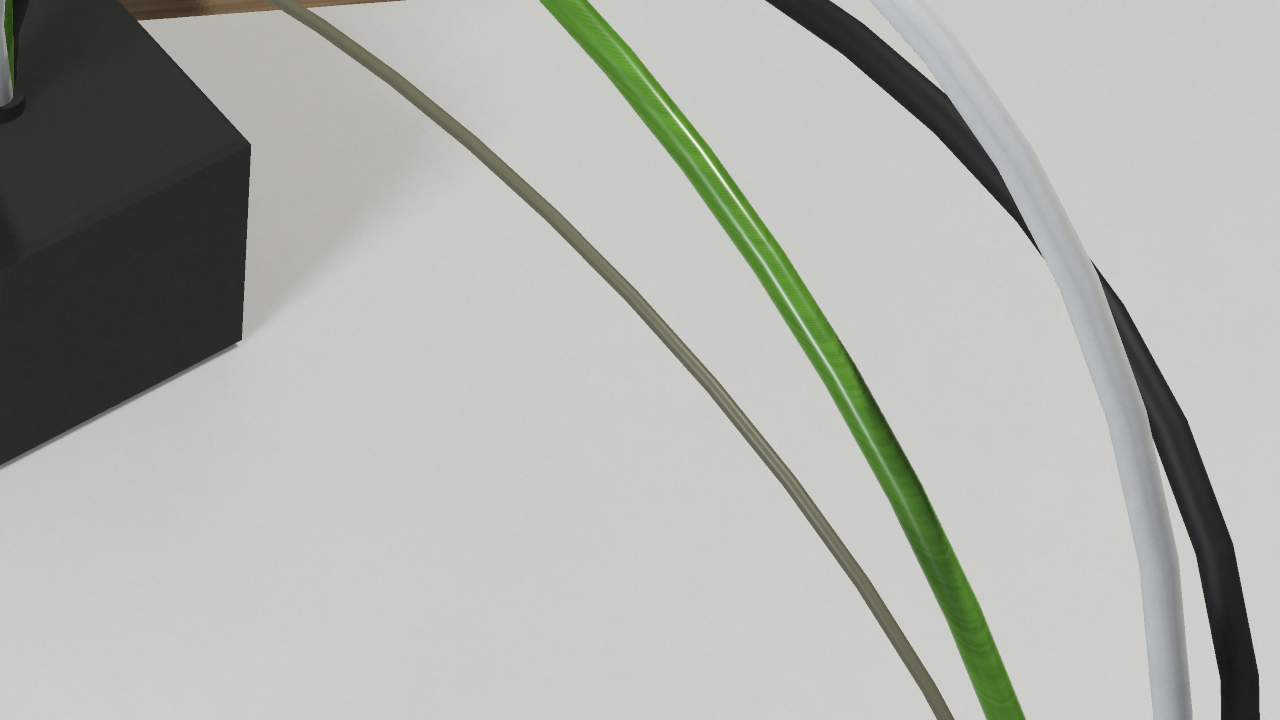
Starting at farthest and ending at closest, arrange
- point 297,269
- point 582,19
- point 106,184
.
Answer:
point 297,269
point 106,184
point 582,19

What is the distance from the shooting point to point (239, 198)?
140.5 centimetres

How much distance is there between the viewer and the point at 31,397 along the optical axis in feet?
4.61

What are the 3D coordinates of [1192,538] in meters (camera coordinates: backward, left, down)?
(-1.104, -0.107, 0.035)

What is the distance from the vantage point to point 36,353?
1.39 m

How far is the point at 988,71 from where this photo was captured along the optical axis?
1534 mm

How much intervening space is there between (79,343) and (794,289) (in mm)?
301

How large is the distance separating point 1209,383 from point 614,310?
0.509 feet

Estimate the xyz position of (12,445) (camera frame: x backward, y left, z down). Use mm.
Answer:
(-1415, 156, 21)

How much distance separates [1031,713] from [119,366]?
0.24m

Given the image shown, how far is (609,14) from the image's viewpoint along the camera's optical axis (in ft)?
5.04

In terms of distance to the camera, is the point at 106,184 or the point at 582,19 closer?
the point at 582,19

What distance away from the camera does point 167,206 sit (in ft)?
4.55

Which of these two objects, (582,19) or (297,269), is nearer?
(582,19)

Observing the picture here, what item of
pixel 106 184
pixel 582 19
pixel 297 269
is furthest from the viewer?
pixel 297 269

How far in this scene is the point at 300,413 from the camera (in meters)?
1.44

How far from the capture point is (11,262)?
1361mm

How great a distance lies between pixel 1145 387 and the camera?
43.56 inches

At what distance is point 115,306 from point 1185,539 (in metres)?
0.28

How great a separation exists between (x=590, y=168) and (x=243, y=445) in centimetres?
13.2

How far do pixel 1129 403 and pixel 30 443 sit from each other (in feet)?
1.42

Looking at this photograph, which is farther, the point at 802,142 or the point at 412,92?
the point at 802,142

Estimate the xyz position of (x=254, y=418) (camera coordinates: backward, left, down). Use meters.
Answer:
(-1.436, 0.097, 0.015)
